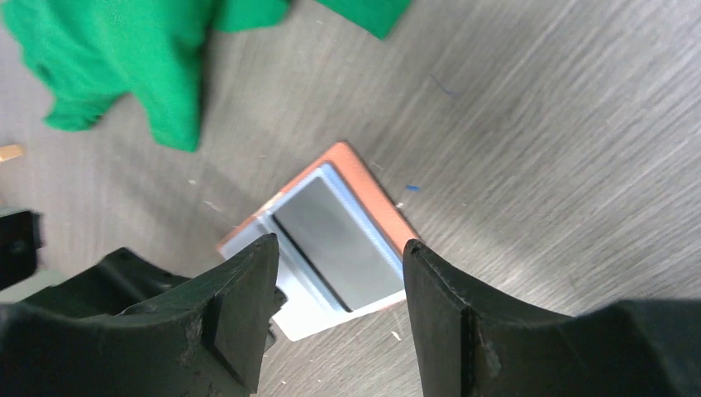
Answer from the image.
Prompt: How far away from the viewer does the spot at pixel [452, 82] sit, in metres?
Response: 0.17 m.

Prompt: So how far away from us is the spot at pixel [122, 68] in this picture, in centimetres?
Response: 21 cm.

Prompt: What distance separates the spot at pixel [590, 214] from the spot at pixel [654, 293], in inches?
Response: 2 in.

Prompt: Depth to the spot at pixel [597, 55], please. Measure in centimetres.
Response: 14 cm.

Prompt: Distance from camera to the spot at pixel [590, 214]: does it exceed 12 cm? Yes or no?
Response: Yes.

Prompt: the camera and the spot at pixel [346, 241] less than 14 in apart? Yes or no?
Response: Yes.

